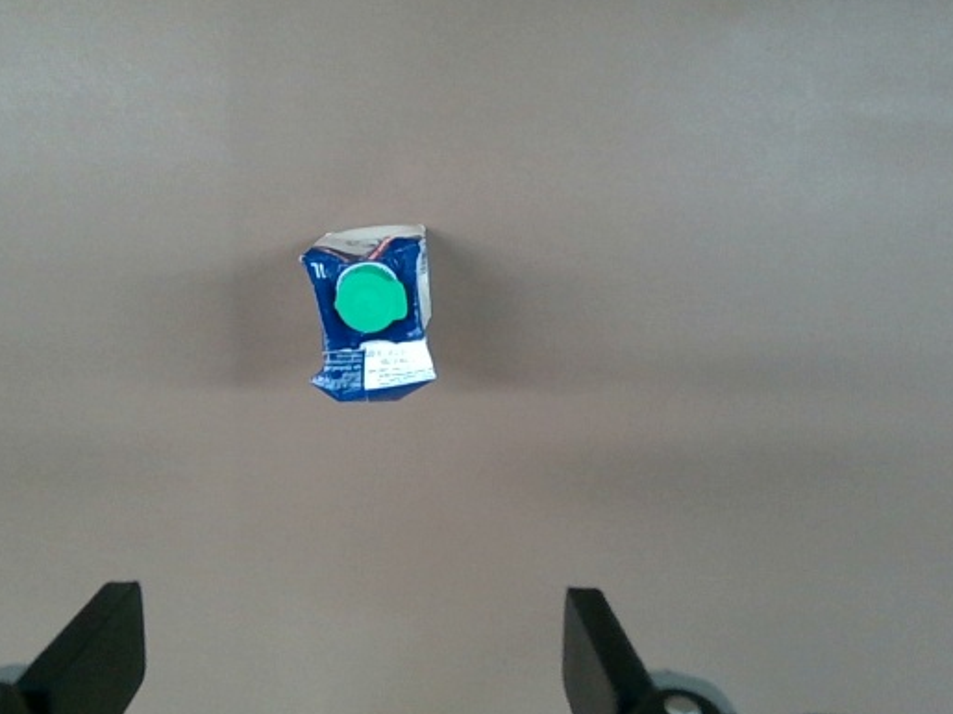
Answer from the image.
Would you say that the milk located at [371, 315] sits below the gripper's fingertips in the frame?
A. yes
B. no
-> B
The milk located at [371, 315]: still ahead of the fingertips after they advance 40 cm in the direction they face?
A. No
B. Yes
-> A
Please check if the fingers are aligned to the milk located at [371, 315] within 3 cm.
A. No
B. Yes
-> A
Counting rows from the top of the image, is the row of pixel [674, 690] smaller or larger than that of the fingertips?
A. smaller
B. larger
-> B
